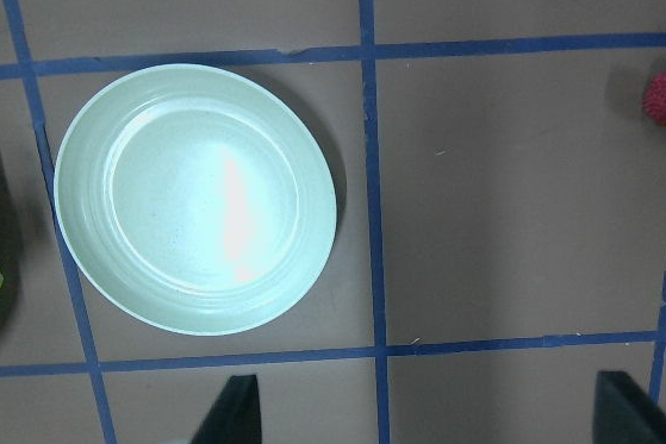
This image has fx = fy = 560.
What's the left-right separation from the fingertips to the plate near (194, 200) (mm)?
It comes to 161mm to the left.
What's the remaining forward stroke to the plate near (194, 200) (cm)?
Approximately 26.5cm.
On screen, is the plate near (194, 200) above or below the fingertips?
In the picture, the plate near (194, 200) is above the fingertips.
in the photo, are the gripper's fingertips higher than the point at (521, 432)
Yes.
